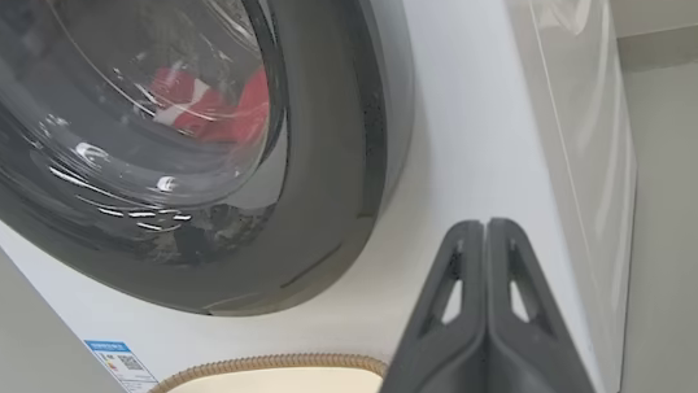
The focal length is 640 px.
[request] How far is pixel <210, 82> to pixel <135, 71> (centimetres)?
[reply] 8.3 cm
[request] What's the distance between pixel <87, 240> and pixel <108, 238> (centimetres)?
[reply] 2.3 cm
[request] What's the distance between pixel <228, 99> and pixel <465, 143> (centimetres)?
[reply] 26.9 cm
